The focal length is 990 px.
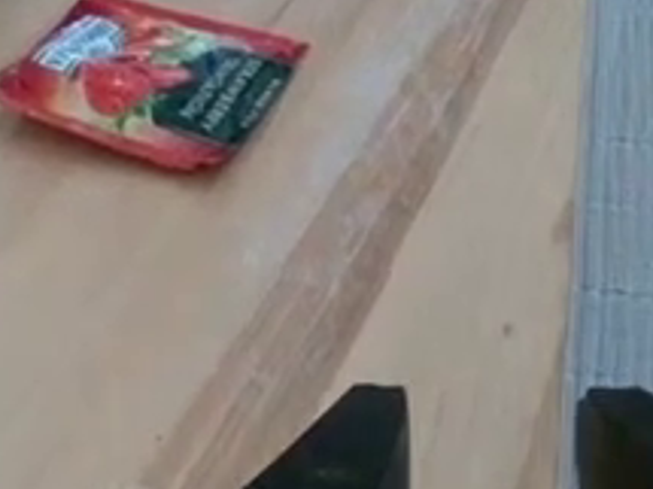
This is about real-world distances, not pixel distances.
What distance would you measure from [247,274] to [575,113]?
10.5 cm

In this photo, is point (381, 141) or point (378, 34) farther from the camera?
point (378, 34)

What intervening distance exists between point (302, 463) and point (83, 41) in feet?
0.779

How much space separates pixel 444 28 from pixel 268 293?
0.116m

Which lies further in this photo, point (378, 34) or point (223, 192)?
point (378, 34)

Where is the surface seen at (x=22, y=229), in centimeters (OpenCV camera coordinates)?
(-7.7, -0.4, 26.0)

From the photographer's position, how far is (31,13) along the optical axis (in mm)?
327

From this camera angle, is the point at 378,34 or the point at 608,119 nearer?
the point at 608,119

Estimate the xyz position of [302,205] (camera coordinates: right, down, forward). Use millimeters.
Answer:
(-6, -10, 259)

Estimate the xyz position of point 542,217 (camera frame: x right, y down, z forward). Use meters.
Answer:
(0.056, -0.007, 0.250)

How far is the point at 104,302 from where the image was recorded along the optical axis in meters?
0.241

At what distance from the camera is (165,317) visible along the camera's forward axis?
236mm

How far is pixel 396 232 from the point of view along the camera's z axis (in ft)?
0.822

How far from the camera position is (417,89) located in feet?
0.946

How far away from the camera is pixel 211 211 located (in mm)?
260

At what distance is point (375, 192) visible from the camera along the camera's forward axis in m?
0.261

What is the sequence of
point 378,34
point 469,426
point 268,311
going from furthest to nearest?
point 378,34 > point 268,311 > point 469,426

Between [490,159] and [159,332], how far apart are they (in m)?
0.099

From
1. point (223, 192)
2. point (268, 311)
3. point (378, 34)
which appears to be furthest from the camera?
point (378, 34)

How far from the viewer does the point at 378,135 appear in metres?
0.276

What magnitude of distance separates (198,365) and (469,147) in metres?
0.097

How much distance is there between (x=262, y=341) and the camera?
23.0 cm

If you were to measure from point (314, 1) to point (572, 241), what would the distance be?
12.9 centimetres
